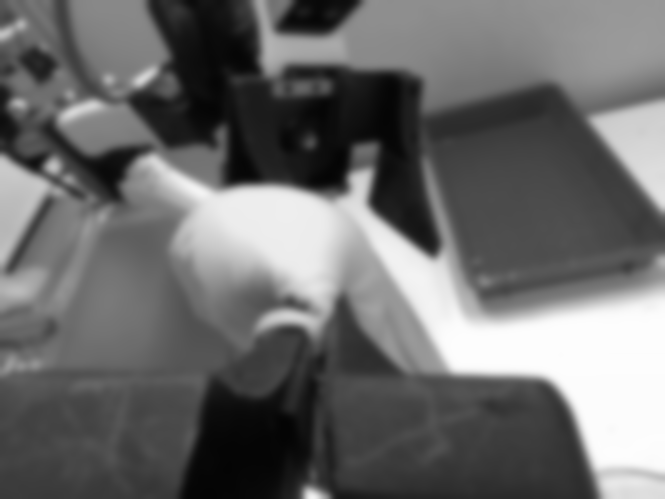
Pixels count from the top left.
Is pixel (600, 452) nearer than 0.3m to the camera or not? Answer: no
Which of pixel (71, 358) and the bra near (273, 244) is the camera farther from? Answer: pixel (71, 358)
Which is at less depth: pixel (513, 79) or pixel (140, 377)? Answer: pixel (140, 377)
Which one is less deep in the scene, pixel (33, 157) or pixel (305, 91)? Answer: pixel (305, 91)
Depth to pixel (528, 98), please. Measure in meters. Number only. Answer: 0.703
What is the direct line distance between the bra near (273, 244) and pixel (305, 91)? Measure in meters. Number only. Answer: 0.143
